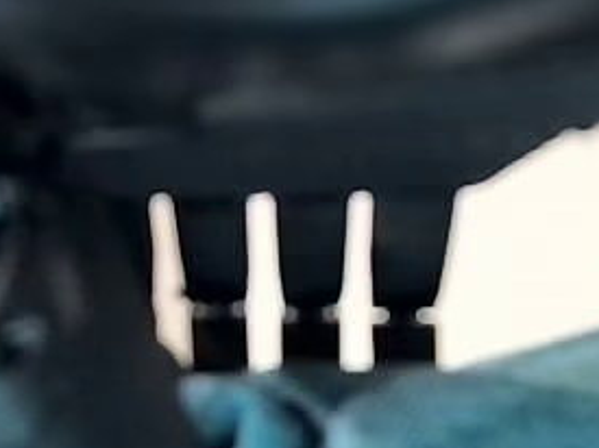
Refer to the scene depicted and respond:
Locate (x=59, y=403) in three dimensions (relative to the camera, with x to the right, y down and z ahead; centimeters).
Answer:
(-2.5, 1.8, 6.5)

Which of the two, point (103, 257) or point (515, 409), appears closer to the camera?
point (103, 257)

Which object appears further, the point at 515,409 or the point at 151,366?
the point at 515,409

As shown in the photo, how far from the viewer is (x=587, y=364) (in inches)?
4.84

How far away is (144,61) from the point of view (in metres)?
0.059

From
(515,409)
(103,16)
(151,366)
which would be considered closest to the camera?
(103,16)

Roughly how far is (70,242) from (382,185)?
0.118ft

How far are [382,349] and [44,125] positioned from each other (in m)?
0.095

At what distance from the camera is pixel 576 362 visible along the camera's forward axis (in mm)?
123

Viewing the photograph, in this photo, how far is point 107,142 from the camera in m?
0.069

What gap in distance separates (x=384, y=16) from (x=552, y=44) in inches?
0.61

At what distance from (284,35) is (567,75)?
1.03 inches

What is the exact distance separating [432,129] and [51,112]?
3.7cm

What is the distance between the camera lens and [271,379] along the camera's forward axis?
122mm

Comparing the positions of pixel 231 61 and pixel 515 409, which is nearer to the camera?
pixel 231 61

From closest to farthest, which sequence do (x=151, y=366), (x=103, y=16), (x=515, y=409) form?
1. (x=103, y=16)
2. (x=151, y=366)
3. (x=515, y=409)

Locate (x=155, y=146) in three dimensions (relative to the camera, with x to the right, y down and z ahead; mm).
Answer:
(-15, -8, 70)

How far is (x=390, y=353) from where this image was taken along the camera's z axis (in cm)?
14.2

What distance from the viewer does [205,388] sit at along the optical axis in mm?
116

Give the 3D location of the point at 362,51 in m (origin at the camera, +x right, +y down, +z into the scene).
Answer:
(0.005, -0.014, 0.059)

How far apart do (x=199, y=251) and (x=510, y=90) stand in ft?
0.245

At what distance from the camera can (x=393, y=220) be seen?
119mm

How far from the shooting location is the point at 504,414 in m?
0.116
